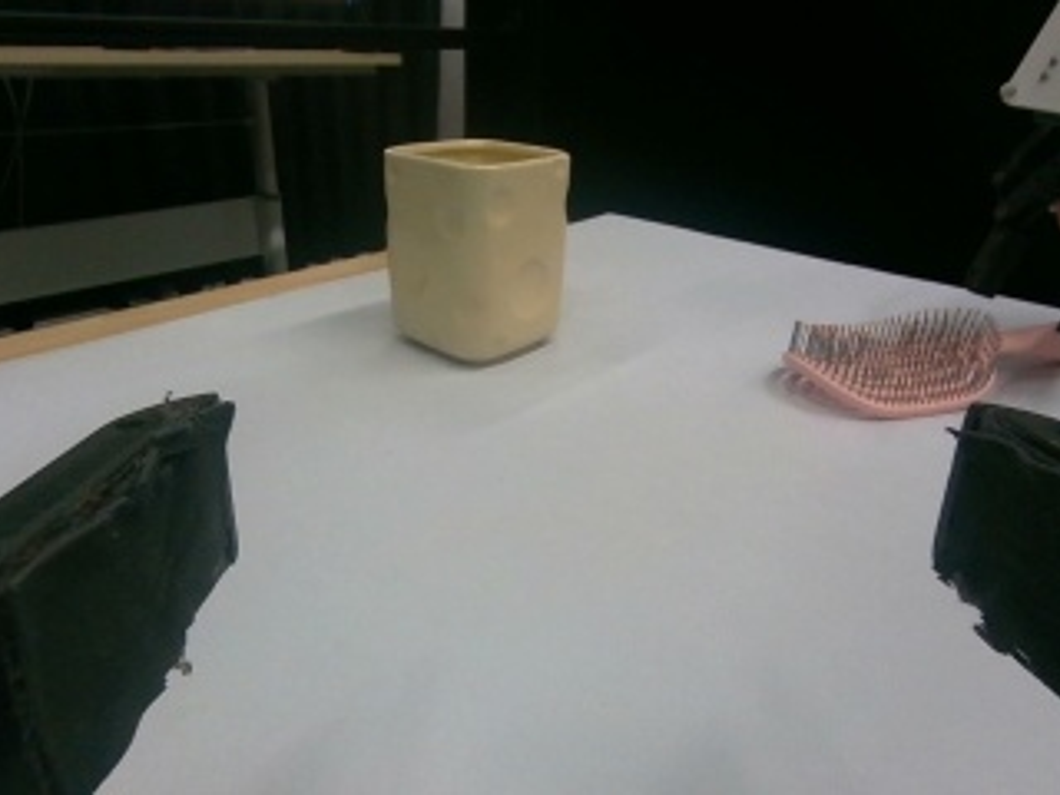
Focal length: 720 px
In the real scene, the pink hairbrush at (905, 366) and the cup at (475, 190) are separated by 25.0 centimetres, point to point.
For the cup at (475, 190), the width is 9.9 centimetres.
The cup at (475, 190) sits 35.5 centimetres from the camera.
